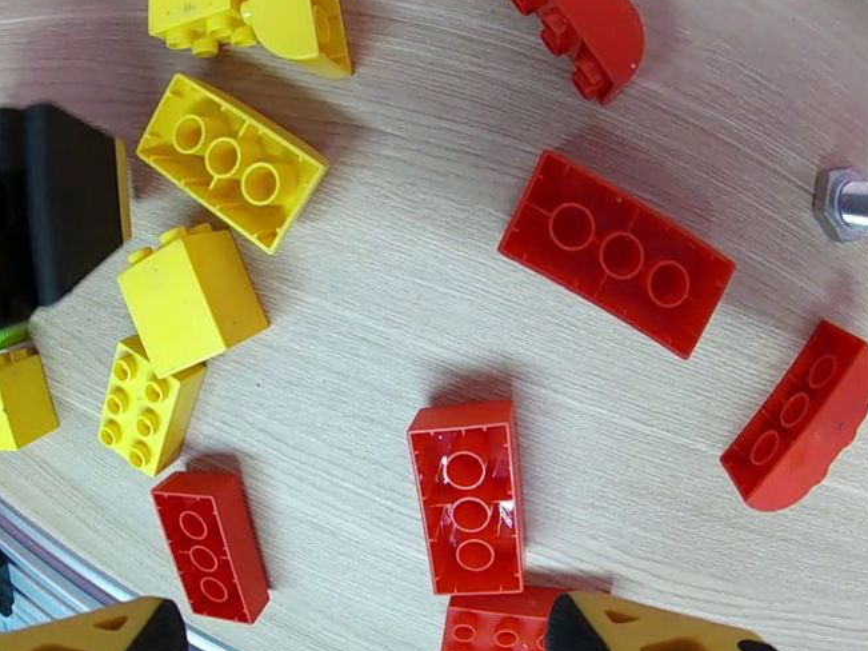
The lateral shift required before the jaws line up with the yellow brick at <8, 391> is 164 millimetres to the left.
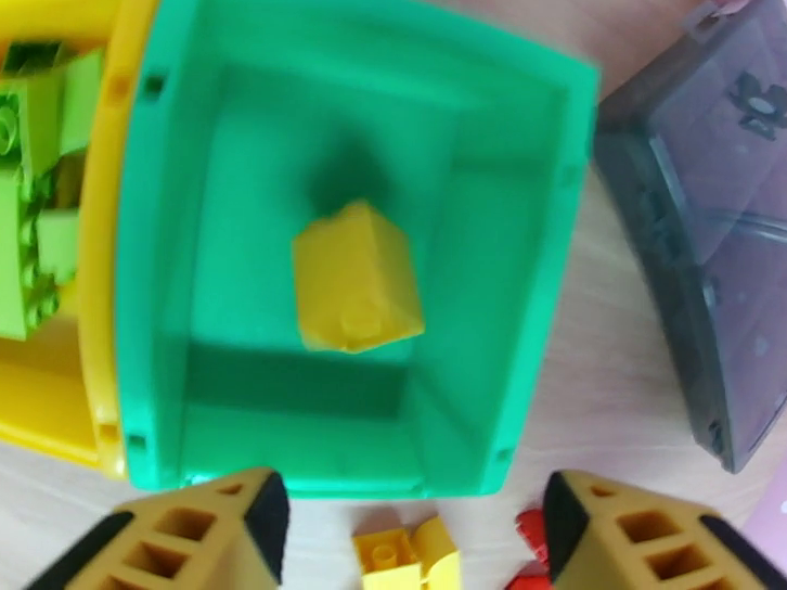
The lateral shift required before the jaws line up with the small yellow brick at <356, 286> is 18 millimetres to the left.
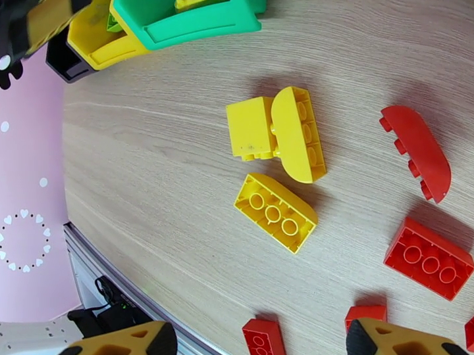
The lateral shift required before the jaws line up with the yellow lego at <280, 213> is 14 millimetres to the right.
